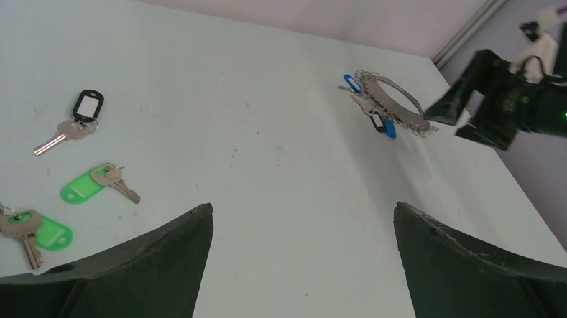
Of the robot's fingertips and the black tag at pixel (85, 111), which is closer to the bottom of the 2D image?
The robot's fingertips are nearer the bottom of the 2D image than the black tag at pixel (85, 111).
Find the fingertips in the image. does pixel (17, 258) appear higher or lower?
Pixel (17, 258) is lower in the image.
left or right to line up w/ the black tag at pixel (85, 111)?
My answer: left.
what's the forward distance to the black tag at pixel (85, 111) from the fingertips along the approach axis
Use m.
I'd say 0.178 m.
